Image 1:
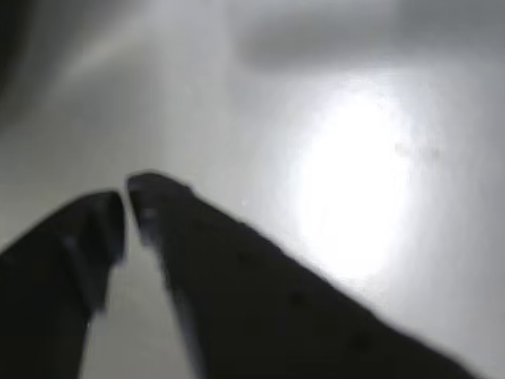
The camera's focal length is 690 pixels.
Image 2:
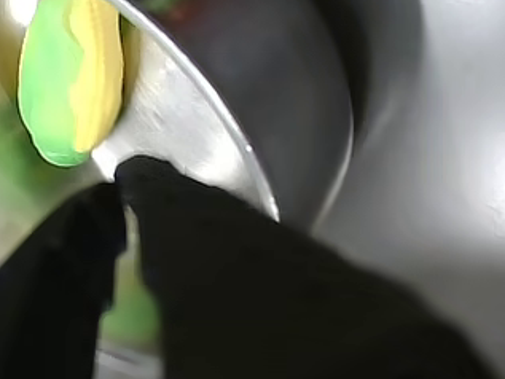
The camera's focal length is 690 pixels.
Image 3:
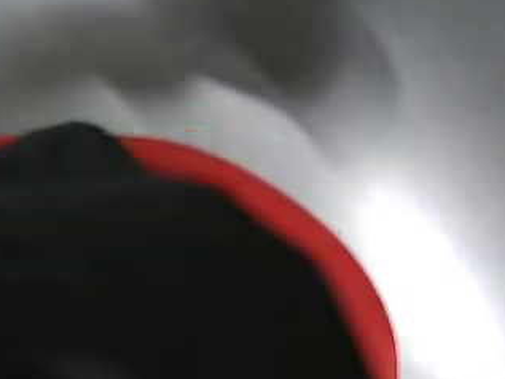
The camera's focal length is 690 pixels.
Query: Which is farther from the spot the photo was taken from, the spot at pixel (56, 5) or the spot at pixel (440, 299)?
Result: spot at pixel (440, 299)
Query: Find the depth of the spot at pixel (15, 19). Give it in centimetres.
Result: 14.7
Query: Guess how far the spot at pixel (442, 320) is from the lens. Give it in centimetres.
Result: 19.5
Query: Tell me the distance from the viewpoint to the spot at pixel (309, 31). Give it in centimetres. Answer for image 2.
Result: 24.4
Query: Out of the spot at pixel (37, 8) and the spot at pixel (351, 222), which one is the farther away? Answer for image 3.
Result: spot at pixel (351, 222)
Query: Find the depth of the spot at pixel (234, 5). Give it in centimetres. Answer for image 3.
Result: 14.3
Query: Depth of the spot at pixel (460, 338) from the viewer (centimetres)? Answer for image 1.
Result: 14.8
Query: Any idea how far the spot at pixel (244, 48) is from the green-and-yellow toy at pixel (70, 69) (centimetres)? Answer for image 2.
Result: 12.5
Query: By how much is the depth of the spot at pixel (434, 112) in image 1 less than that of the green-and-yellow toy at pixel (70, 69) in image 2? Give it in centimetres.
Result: 18.2
